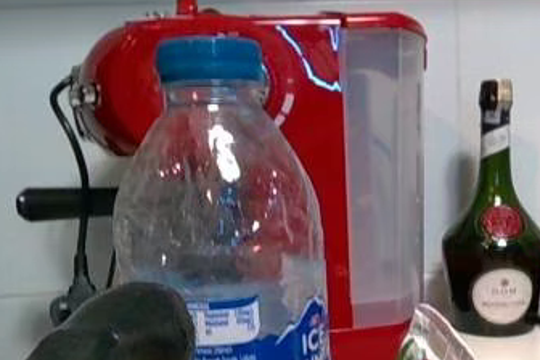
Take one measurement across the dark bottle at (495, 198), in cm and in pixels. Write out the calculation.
Actual size ≈ 23.1 cm
Endpoints: (495, 81), (495, 335)
Size in the image = 335 − 81 = 254 px
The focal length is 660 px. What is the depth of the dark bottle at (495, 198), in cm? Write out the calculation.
Depth = focal length × actual size / size in the image = 660 × 23.1 / 254 = 60.0 cm
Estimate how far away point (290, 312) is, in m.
0.17
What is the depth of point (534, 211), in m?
0.70
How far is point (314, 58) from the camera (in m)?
0.44
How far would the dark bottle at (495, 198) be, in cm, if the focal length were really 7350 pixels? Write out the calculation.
Depth = focal length × actual size / size in the image = 7350 × 23.1 / 254 = 668.4 cm
